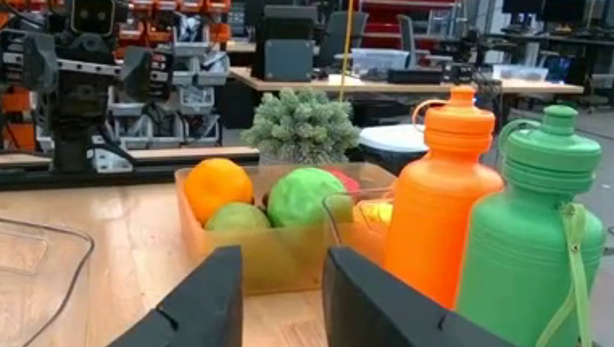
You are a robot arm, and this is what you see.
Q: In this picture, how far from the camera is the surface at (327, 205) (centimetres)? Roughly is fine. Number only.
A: 46
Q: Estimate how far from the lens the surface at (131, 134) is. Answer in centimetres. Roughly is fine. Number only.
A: 226
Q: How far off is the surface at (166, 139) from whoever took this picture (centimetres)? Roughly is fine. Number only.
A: 230
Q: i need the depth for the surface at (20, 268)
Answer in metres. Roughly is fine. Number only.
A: 0.46
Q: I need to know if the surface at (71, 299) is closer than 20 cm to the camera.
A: No.
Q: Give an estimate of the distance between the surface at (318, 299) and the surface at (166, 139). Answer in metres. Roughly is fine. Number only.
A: 1.96
